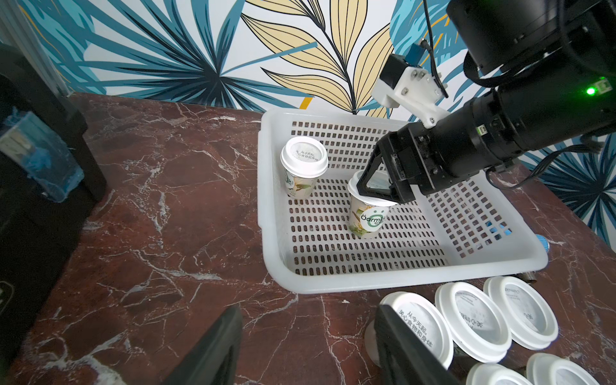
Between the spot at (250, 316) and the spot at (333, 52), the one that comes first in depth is the spot at (250, 316).
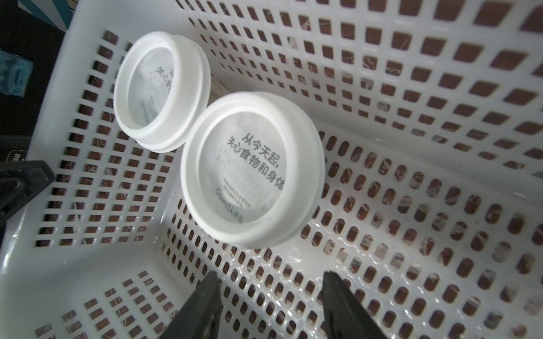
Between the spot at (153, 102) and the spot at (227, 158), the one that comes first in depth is the spot at (227, 158).
